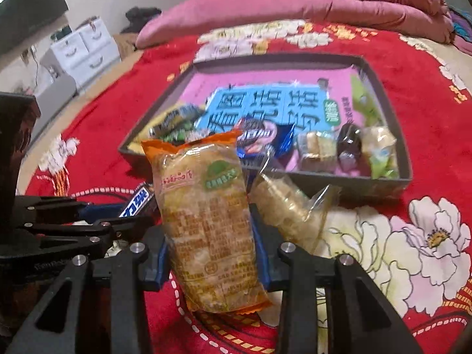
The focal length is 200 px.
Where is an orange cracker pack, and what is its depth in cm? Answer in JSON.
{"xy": [200, 189], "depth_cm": 8.3}
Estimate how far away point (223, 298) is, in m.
0.078
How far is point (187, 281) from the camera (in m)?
0.079
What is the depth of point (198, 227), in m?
0.080
